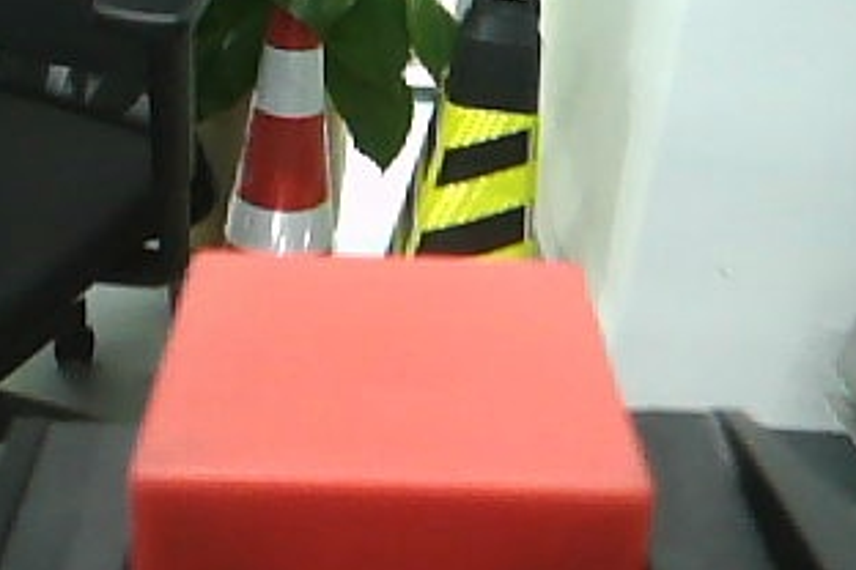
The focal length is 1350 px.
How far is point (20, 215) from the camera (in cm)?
122.9
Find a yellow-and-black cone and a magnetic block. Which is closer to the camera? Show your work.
Yellow-and-black cone: at (481, 168), depth ≈ 152.1 cm
Magnetic block: at (396, 494), depth ≈ 7.8 cm
Compare the depths: 7.8 < 152.1
Closer to the camera: magnetic block
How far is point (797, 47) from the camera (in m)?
1.410
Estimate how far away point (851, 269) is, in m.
1.514
